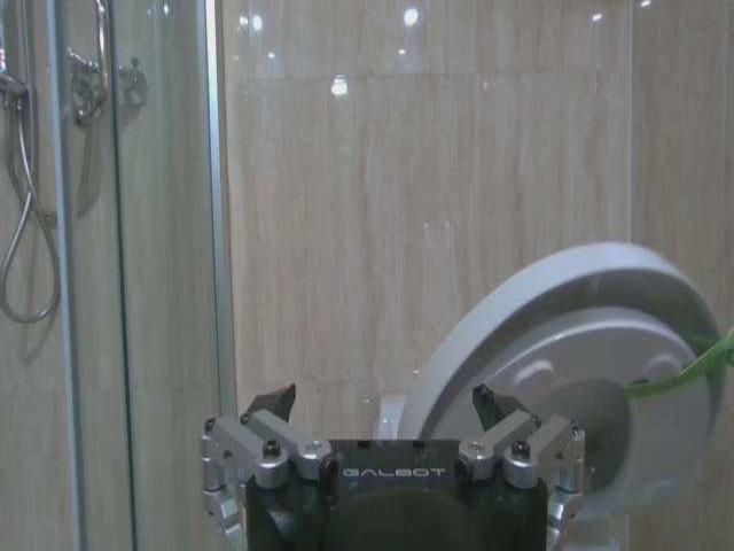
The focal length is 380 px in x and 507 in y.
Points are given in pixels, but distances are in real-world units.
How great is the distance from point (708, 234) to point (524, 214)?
378mm

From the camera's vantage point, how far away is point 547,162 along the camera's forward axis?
99.9cm

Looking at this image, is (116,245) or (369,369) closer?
(116,245)

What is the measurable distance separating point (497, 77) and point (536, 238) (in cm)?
33.9

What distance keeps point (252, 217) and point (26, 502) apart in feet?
2.755

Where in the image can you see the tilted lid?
[572, 380]

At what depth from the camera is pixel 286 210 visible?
101.3cm

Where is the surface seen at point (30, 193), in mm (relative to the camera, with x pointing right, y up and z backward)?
(-871, 170, -969)

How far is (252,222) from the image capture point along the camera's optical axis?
3.340ft

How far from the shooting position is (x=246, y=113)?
3.353 feet

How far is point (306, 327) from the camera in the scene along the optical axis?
1.010 meters

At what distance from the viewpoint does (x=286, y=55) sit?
1.015 meters

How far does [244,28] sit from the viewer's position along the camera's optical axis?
3.353 ft

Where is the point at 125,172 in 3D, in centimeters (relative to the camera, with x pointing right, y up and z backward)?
(-38.3, 12.9, -59.1)

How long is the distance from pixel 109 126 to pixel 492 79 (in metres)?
0.871

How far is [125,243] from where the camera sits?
61.3cm

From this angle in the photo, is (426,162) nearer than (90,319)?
No
